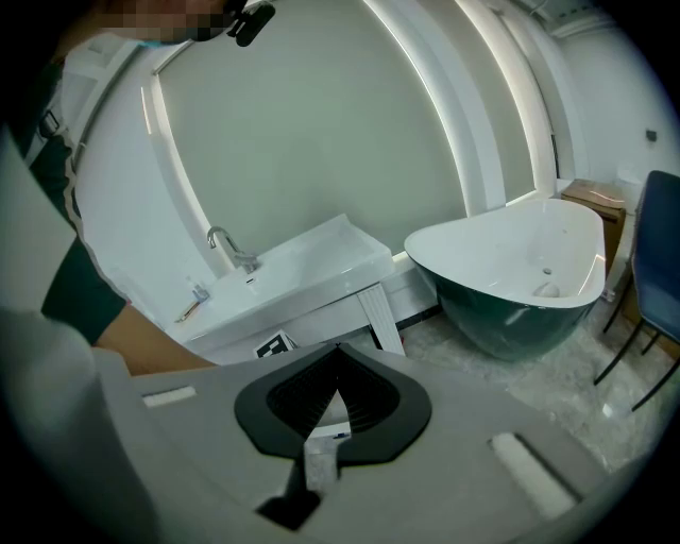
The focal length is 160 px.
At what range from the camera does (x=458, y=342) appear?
728mm

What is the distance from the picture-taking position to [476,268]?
0.691 meters

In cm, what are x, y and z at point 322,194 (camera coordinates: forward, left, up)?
(80.6, 9.8, 38.3)

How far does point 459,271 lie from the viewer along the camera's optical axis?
68.9 centimetres

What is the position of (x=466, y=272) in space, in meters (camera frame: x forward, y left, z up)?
(0.696, -0.639, -0.027)

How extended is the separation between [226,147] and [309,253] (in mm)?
778

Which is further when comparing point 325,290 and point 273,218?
point 273,218

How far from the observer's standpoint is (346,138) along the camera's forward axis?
0.701m

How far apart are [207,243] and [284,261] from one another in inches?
21.18

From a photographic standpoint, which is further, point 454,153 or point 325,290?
point 454,153

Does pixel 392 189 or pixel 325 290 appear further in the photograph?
pixel 392 189

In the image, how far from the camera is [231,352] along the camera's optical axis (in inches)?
13.29

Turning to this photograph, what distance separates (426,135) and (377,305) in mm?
1013

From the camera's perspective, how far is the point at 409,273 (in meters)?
0.788

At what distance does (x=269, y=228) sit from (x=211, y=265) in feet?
1.262

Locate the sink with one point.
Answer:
(303, 271)

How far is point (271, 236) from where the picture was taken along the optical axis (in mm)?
865

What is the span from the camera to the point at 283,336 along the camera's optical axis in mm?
258
